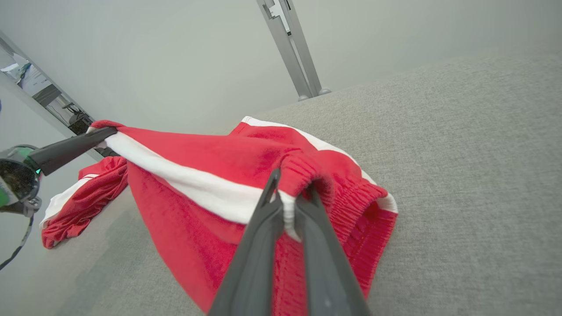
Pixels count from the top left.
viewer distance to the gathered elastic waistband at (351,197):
123 millimeters
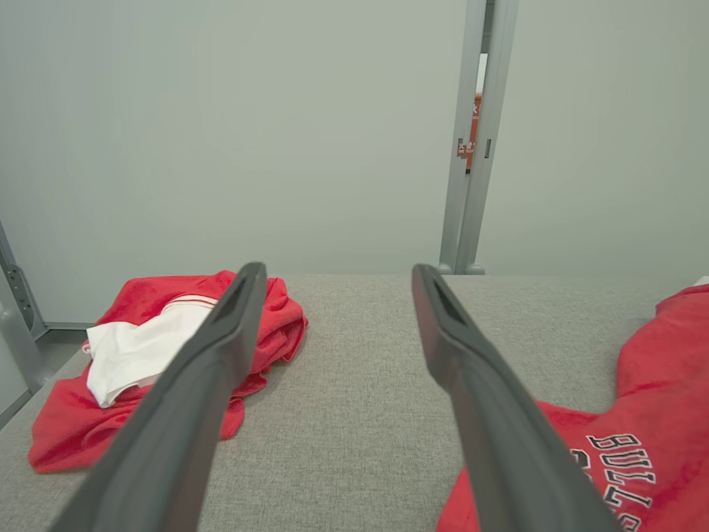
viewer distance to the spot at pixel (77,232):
743 millimeters
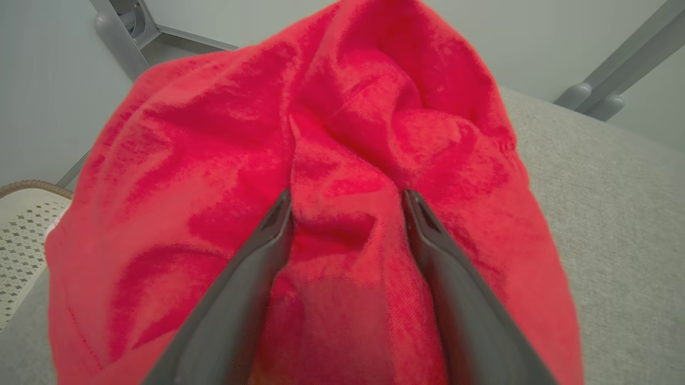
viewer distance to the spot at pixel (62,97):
382 millimeters
